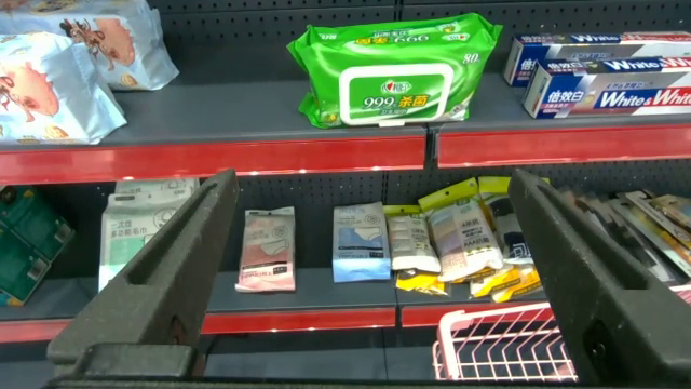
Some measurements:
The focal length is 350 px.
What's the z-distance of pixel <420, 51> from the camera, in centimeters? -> 32.9 cm from the camera.
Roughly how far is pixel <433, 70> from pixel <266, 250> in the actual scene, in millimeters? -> Somewhere around 526 mm.
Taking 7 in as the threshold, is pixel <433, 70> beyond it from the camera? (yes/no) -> Yes.
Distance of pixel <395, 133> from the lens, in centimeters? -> Somewhere near 38.7 cm.
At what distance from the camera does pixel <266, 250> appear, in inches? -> Its depth is about 29.2 in.
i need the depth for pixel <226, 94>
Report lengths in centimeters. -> Its depth is about 47.2 cm.
